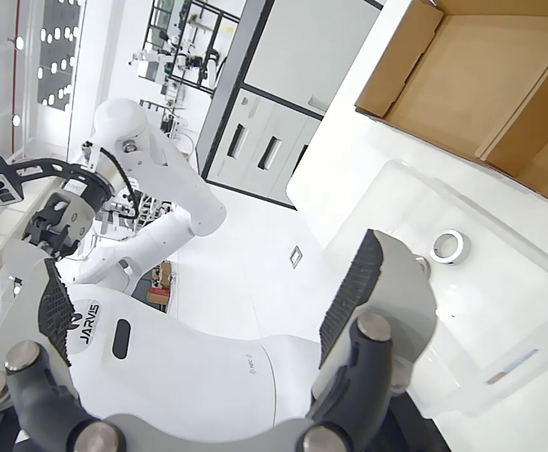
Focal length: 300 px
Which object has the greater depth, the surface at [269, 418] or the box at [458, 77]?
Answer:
The box at [458, 77].
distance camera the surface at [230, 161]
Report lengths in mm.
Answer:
Approx. 1050 millimetres.
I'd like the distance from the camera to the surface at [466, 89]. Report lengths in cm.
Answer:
Approx. 52.6 centimetres.
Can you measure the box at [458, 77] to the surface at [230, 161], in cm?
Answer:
Approx. 68.1 centimetres.
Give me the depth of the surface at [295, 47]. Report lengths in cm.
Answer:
Approx. 98.3 centimetres.
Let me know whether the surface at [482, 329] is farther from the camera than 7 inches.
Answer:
Yes.
